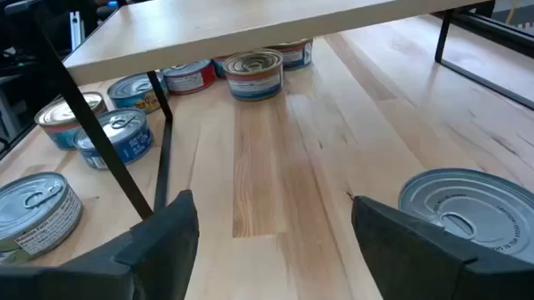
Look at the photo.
**Question:** Gripper pointing at the red-banded tuna tin seen at (254, 70) with under 5cm of offset from its axis? Reply YES or NO.
**Answer:** YES

**Question:** Gripper pointing at the red-sided tin seen at (190, 78) with under 5cm of offset from its axis? Reply YES or NO.
**Answer:** NO

**Question:** is the silver-topped tin seen at (460, 199) left of the jaws
Reply YES or NO.
**Answer:** NO

**Question:** Does the TCP fall short of the silver-topped tin seen at (460, 199) after 7.5cm along its heading? Reply YES or NO.
**Answer:** YES

**Question:** Approach-axis distance from fingertips to the red-banded tuna tin seen at (254, 70), please.
**Answer:** around 33.6cm

**Question:** how far forward along the gripper's pointing direction is the red-sided tin seen at (190, 78) relative to the finger tips
**Answer:** around 39.1cm

